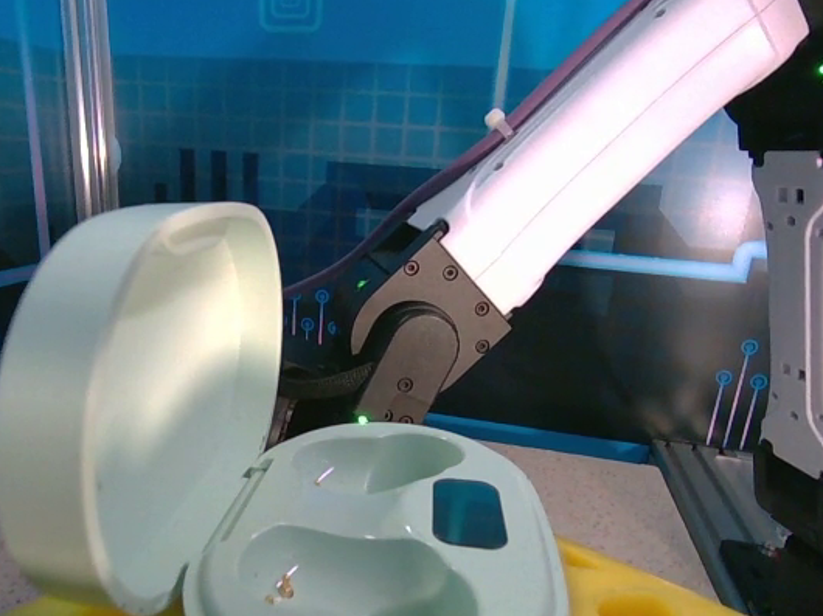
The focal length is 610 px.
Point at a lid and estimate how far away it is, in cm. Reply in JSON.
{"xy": [138, 380], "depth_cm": 8.2}
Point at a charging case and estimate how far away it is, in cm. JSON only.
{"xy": [359, 570], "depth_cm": 7.4}
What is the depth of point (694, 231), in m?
0.649
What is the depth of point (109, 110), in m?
0.758
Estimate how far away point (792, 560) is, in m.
0.405
